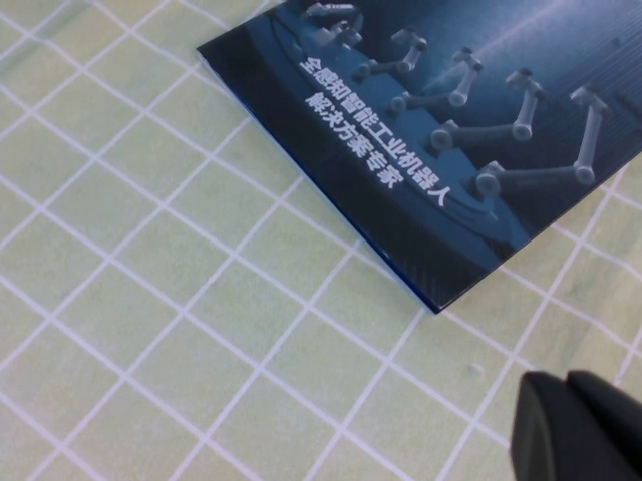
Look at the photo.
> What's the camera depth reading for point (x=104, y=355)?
About 29.2 cm.
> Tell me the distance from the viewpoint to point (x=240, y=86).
About 35.8 cm.
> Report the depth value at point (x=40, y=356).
About 29.0 cm.
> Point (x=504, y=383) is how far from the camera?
About 29.6 cm.
